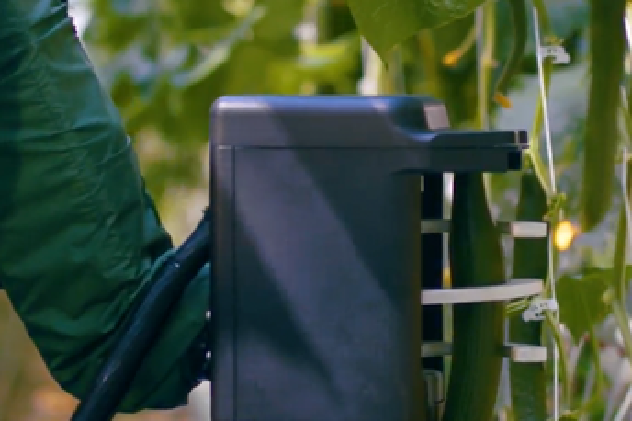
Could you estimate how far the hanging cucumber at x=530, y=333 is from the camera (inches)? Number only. 71.3
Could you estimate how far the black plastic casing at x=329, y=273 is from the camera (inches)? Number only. 61.6
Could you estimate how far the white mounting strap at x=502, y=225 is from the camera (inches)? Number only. 65.3
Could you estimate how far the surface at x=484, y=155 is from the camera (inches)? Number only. 61.6
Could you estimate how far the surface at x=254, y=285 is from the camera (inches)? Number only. 62.3
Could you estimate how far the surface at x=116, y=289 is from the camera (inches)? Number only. 65.4
